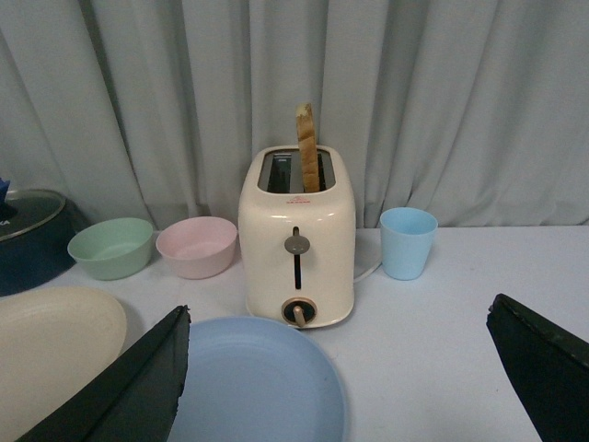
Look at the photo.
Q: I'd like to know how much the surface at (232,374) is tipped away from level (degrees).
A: 2
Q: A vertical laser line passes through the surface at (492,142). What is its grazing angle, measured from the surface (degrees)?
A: 1
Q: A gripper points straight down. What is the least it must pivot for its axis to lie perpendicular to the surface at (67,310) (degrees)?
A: 28
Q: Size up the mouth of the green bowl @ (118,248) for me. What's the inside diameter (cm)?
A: 10.6
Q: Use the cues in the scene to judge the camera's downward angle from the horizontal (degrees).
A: 30
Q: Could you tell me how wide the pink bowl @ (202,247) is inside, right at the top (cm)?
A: 10.7
